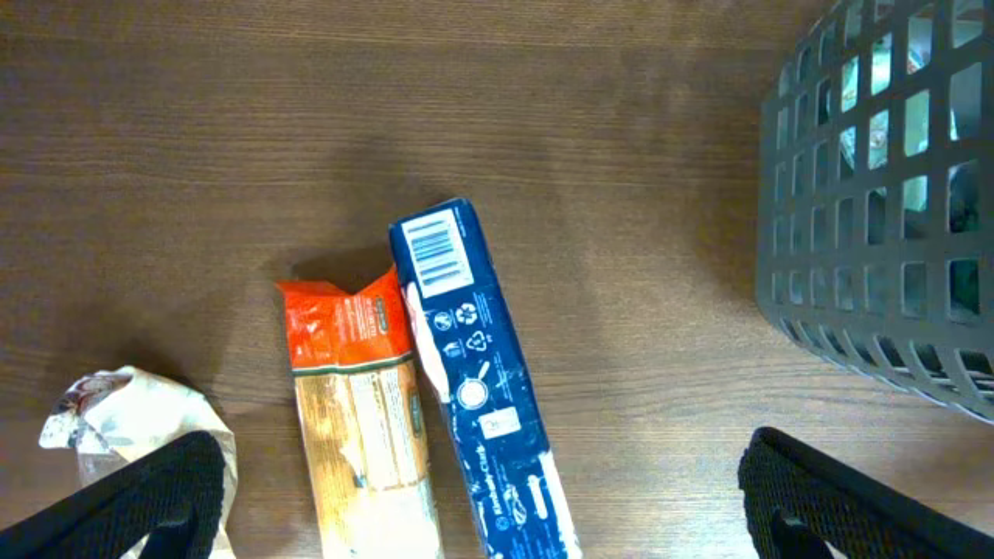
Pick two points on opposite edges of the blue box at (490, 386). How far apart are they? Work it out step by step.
Real size ≈ 5.4 cm
Endpoints: (441, 403), (528, 374)
Size in the image = sqrt((528 - 441)^2 + (403 - 374)^2) = 92 px
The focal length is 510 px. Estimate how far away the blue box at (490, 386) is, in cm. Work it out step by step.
Depth = focal length * real size / size in the image = 510 * 5.4 / 92 = 29.9 cm
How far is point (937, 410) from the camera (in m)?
0.377
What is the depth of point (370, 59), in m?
0.372
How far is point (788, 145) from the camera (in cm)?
32.2
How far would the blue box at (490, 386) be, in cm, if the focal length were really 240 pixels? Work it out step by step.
Depth = focal length * real size / size in the image = 240 * 5.4 / 92 = 14.1 cm
